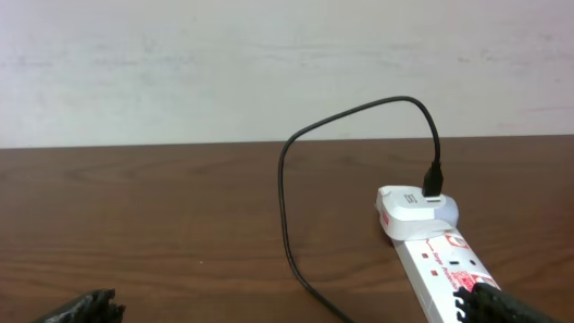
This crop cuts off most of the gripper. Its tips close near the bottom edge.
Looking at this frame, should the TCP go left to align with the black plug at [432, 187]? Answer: no
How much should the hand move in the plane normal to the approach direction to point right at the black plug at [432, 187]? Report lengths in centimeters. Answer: right: 14 / down: 7
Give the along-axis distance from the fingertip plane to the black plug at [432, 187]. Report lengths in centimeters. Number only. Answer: 24
